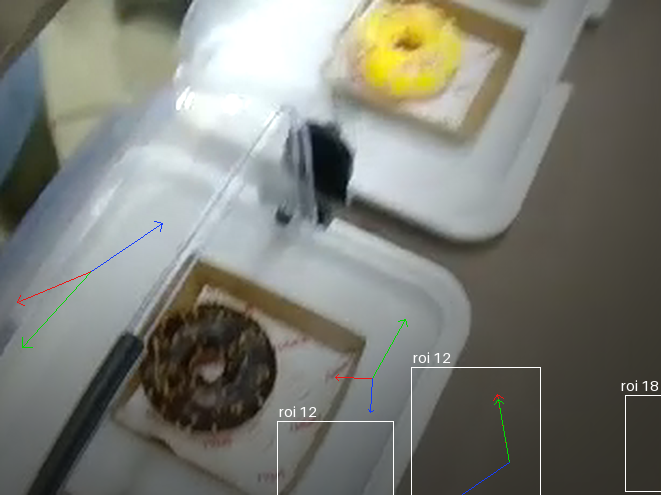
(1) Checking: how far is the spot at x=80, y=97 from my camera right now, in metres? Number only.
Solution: 1.749
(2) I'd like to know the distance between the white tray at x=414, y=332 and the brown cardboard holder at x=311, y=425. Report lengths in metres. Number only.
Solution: 0.099
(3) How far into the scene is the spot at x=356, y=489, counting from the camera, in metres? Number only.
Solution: 0.502
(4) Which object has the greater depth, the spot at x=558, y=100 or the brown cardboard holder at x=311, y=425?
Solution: spot at x=558, y=100
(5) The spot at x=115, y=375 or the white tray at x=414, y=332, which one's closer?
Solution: spot at x=115, y=375
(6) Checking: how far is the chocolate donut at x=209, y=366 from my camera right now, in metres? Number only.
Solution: 0.519
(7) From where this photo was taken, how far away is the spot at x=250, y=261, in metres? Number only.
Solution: 0.565
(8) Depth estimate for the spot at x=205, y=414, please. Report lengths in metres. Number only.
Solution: 0.502
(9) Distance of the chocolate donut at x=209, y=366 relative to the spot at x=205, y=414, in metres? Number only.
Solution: 0.034
